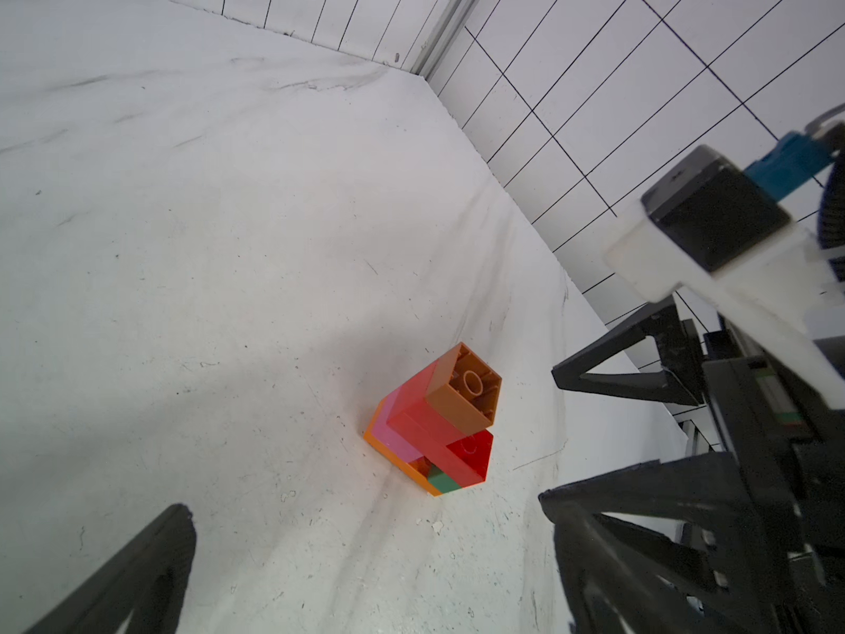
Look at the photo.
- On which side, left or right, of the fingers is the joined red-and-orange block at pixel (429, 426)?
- That's right.
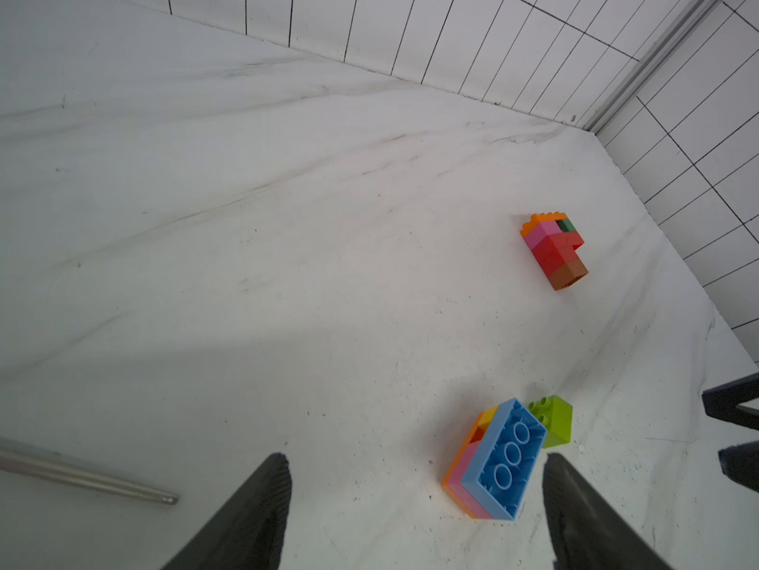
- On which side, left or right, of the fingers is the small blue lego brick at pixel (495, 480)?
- That's right.
